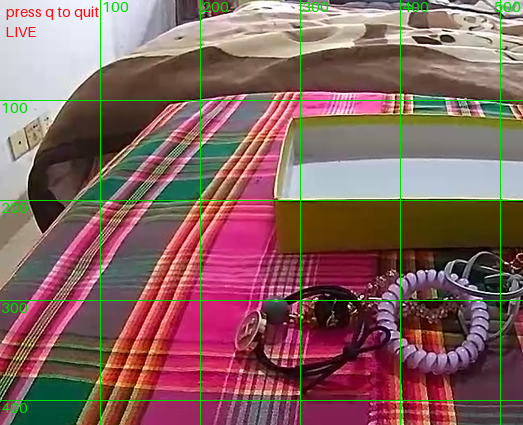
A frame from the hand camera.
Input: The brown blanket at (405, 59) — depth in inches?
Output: 37.0
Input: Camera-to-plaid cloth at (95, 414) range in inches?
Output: 7.3
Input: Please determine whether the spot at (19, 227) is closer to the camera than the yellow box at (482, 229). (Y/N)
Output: N
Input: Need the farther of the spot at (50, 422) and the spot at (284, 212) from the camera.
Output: spot at (284, 212)
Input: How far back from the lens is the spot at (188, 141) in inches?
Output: 18.0
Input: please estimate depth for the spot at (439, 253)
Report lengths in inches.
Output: 10.0
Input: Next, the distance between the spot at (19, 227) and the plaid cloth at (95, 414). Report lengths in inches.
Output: 63.0
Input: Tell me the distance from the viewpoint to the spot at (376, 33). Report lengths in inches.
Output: 46.0
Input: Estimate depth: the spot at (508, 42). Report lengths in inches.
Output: 43.5
